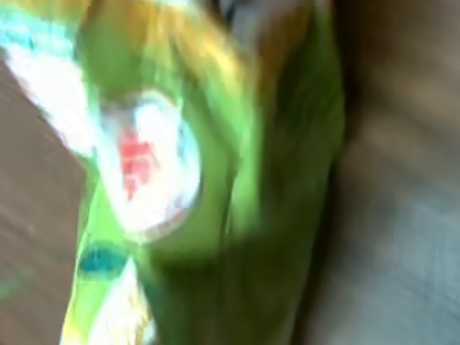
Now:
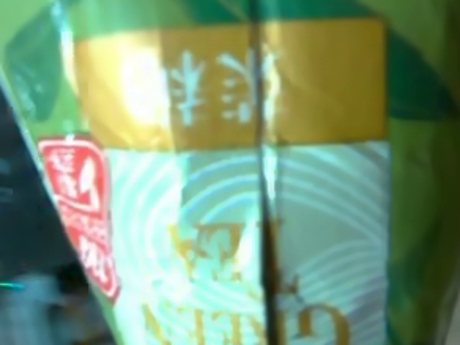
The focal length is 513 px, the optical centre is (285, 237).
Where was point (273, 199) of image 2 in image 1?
moved
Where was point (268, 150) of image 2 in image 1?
moved
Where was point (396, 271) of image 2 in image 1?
moved
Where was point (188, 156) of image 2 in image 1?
moved
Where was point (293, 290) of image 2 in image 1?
moved
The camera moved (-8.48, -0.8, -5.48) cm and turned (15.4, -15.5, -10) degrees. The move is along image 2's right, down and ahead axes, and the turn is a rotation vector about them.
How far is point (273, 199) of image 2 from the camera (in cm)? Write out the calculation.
In image 1: it moved, so can't triangulate
Depth ≈ 5.5 cm
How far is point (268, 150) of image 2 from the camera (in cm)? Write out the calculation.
In image 1: it moved, so can't triangulate
Depth ≈ 5.4 cm
